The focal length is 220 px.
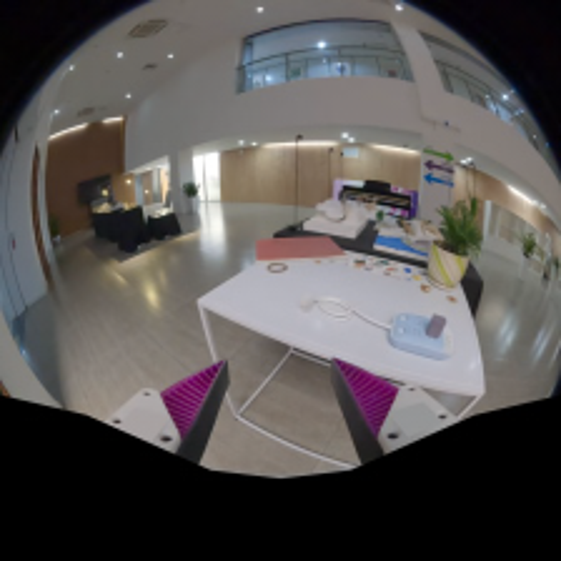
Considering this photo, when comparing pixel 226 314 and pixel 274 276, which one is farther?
pixel 274 276

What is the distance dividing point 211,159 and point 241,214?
3.034m

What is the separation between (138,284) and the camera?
7.419ft

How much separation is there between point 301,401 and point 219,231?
3.579 meters

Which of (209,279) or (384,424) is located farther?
(209,279)

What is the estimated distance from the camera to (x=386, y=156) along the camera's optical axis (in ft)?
13.886

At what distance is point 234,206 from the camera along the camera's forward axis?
6513 mm

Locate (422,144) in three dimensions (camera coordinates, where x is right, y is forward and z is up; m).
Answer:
(2.338, 2.475, 2.237)

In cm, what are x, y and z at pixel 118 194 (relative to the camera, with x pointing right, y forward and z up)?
(-558.8, 554.1, 295.4)

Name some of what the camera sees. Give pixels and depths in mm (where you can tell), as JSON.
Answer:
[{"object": "red-topped table", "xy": [301, 249], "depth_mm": 947}, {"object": "monitor", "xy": [376, 199]}, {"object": "thin white cable", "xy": [346, 311]}, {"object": "potted green plant", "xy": [457, 236], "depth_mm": 542}, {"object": "white power strip", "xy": [416, 334], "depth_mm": 419}, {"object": "white table", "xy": [289, 306], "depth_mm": 588}]

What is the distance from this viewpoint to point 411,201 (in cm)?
337.2

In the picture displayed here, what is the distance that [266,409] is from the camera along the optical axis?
108.8 cm

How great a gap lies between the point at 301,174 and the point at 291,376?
5559mm

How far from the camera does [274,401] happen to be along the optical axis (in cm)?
113.5

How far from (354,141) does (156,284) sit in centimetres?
487.3

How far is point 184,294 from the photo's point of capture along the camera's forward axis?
2095 millimetres

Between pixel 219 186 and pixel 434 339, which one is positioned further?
pixel 219 186

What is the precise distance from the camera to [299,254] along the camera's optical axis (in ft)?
2.960
